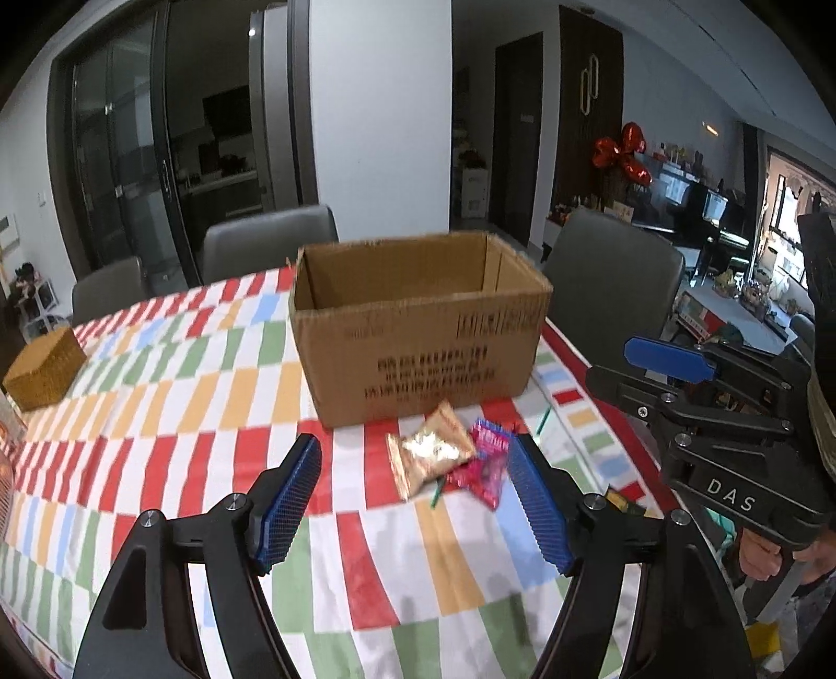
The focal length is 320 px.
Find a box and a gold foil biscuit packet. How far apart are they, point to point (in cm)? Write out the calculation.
Box: pixel (402, 326), depth ~ 26.0 cm
Gold foil biscuit packet: pixel (439, 446), depth ~ 27.4 cm
Gap in the image plane ~ 10.9 cm
Depth gap = 27.4 - 26.0 = 1.4 cm
Total distance = sqrt(gap in the image plane**2 + depth gap**2) = sqrt(10.9**2 + 1.4**2) = 11.0 cm
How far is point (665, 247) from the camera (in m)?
0.532
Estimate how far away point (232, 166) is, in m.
2.675
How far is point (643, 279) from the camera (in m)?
0.587
